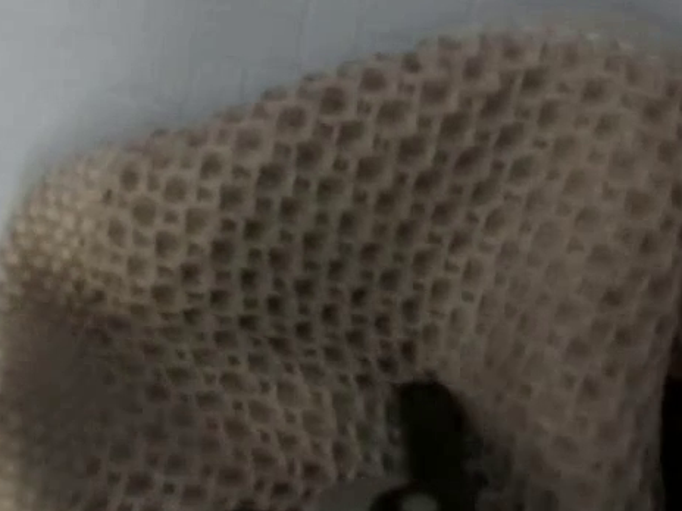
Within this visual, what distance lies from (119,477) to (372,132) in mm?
63

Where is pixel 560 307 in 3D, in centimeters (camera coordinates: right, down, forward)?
(3.0, 0.7, 14.5)

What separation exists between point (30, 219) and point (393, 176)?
57mm

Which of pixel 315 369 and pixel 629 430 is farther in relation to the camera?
pixel 315 369

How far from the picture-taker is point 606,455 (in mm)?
142

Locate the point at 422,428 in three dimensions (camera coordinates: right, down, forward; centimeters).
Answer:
(1.1, 2.3, 14.4)

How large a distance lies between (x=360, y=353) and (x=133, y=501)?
4.1cm

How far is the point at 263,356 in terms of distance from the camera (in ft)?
0.533

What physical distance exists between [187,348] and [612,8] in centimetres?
8.1

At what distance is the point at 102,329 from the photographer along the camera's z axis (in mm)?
164

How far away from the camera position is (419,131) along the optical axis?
0.150 metres

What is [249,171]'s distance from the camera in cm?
15.3

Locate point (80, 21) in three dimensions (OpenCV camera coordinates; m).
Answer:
(-0.040, -0.036, 0.170)

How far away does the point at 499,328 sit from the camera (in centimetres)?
15.1

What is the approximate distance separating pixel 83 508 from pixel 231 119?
0.200 ft

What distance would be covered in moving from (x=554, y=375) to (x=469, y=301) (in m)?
0.017

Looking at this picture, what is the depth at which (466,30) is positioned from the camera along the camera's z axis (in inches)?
6.45

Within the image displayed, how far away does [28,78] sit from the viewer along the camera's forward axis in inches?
6.80

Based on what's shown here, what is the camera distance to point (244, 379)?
16.3 cm
